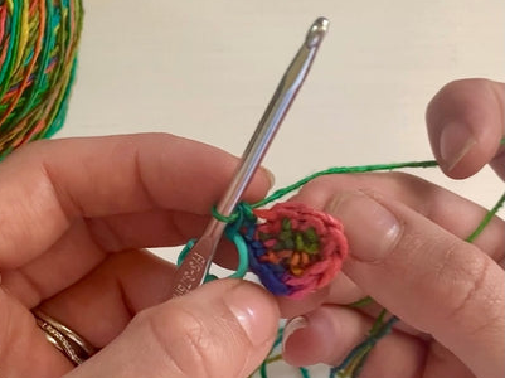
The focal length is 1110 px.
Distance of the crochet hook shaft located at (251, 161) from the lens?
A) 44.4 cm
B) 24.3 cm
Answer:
B)
